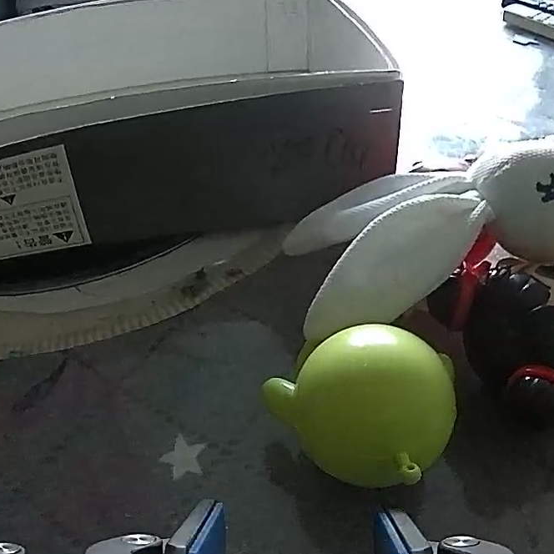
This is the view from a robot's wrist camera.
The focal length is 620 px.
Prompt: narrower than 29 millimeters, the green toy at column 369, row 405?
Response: No

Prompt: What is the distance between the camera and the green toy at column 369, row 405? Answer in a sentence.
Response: That's 171 millimeters.

